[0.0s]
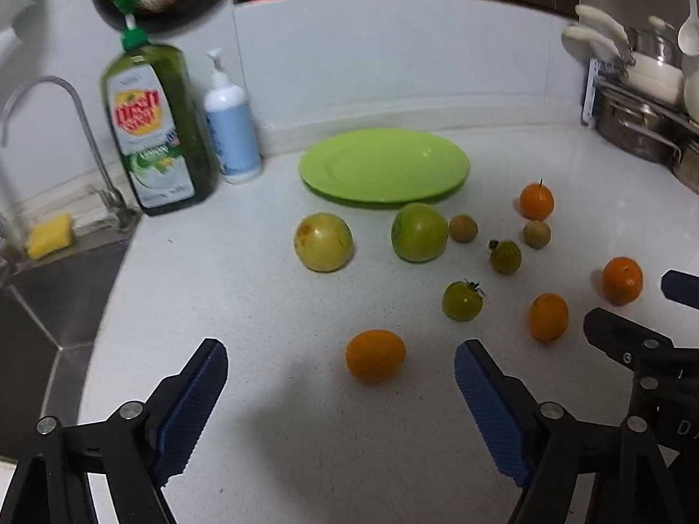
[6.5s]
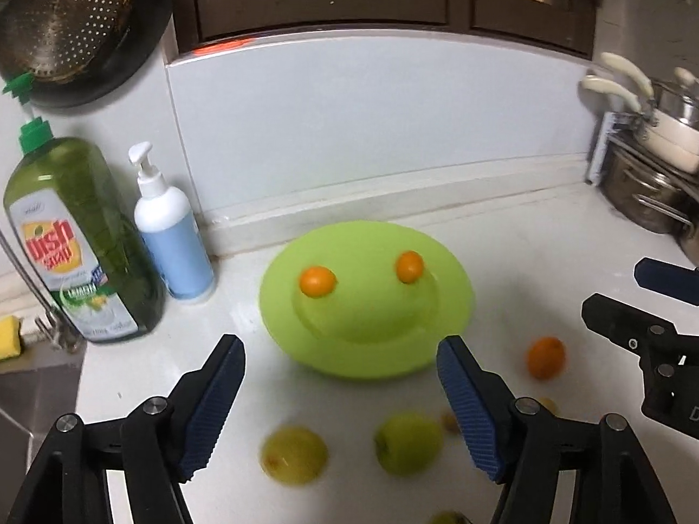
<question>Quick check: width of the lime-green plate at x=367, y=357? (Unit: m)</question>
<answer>0.223 m</answer>
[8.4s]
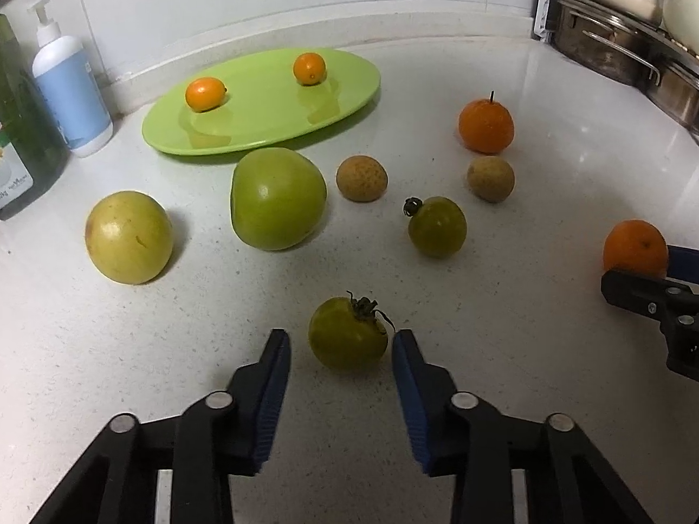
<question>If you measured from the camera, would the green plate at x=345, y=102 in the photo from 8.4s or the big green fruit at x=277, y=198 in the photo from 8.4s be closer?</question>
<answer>The big green fruit</answer>
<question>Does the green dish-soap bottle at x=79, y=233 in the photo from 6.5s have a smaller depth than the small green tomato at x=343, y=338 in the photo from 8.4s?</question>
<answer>No</answer>
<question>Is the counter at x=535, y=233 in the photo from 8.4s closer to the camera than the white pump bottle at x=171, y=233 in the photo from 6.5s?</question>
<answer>Yes</answer>
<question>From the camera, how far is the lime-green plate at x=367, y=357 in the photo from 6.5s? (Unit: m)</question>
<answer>0.288 m</answer>
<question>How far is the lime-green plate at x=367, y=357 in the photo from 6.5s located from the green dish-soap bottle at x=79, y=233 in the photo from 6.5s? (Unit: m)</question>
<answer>0.280 m</answer>
